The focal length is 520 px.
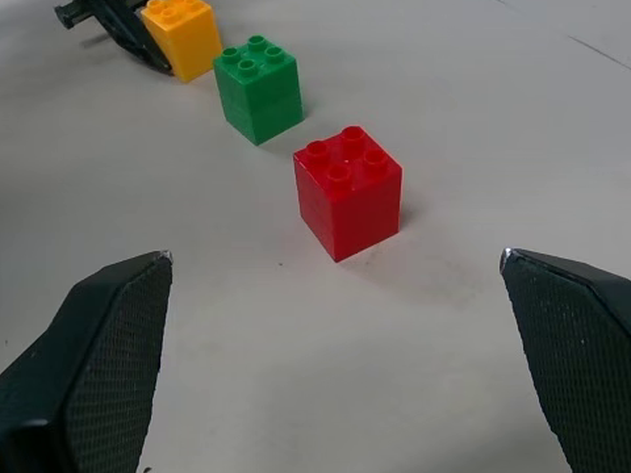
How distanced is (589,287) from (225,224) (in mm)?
174

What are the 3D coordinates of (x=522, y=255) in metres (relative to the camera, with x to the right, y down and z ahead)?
(0.038, 0.003, 0.098)

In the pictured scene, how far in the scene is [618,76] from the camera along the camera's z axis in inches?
10.36

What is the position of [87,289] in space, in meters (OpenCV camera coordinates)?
(-0.034, 0.008, 0.075)

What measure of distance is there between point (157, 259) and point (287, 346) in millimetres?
103

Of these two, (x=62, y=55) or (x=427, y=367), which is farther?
(x=62, y=55)

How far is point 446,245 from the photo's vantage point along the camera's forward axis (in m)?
0.21

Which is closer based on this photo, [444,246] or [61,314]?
[61,314]

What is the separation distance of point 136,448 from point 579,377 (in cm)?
6.7

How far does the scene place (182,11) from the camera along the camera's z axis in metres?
0.29

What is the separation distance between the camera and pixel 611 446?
7.3 centimetres

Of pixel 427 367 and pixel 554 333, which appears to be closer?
pixel 554 333

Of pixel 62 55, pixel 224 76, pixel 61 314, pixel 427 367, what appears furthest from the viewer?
pixel 62 55

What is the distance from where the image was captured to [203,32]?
0.29 meters

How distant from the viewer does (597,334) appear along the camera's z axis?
2.94 inches

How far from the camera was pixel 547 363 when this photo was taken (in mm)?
89

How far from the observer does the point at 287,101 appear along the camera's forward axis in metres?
0.26

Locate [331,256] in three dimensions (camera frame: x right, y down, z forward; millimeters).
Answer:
(6, 8, 211)

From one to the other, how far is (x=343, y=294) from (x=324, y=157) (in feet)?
0.17

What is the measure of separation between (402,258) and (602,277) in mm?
130

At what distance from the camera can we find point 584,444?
0.260ft

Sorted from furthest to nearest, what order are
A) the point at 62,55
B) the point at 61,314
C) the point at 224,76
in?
the point at 62,55
the point at 224,76
the point at 61,314

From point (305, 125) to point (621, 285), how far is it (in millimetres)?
208
